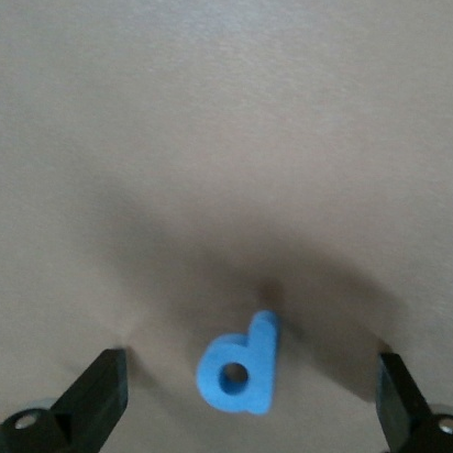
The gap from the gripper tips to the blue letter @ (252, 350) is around 3.6 centimetres.
